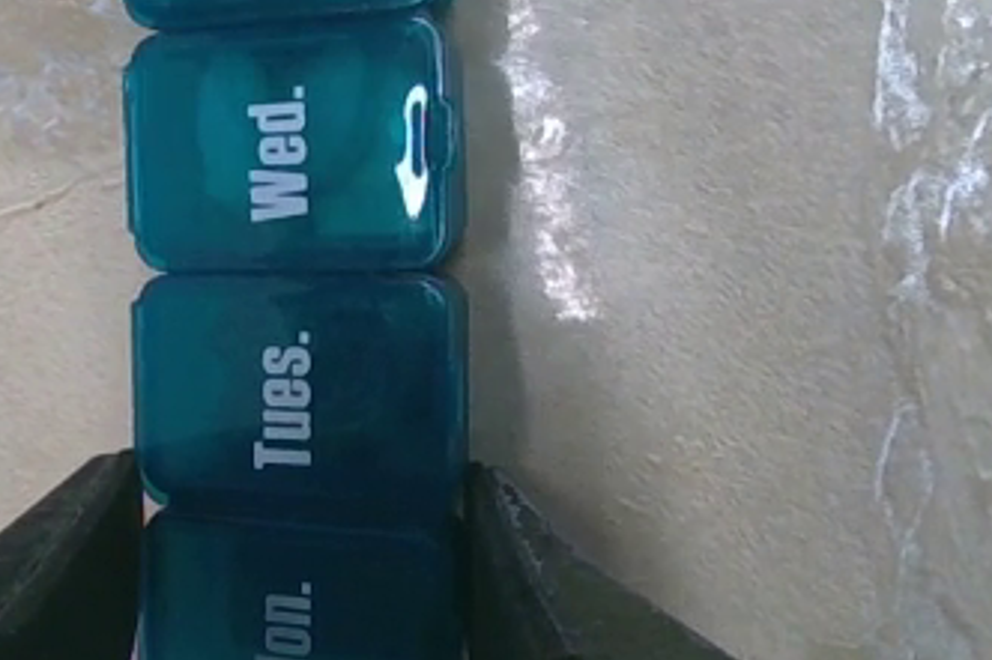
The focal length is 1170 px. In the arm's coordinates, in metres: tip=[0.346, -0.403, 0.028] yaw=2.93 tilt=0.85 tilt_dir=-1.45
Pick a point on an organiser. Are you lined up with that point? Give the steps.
Organiser: pixel (291, 171)
Spot straight below the gripper: (304, 491)
Error right in the picture ~ 0.004 m
Error up in the picture ~ 0.040 m
Picture right, in the arm's axes = (cos(yaw), sin(yaw)) = (cos(2.93), sin(2.93)) = (-0.978, 0.210)
Picture up, in the arm's axes = (-sin(yaw), cos(yaw)) = (-0.210, -0.978)
Move = error right * picture right + error up * picture up = 0.004 * (-0.978, 0.210) + 0.040 * (-0.210, -0.978) = (-0.012, -0.038) m
New position = tip + move = (0.346, -0.403) + (-0.012, -0.038) = (0.334, -0.441) m
Length of the move = sqrt((-0.012)**2 + (-0.038)**2) = 0.040 m
Lined up (within 0.02 m)? 0.040 >= 0.02, so no
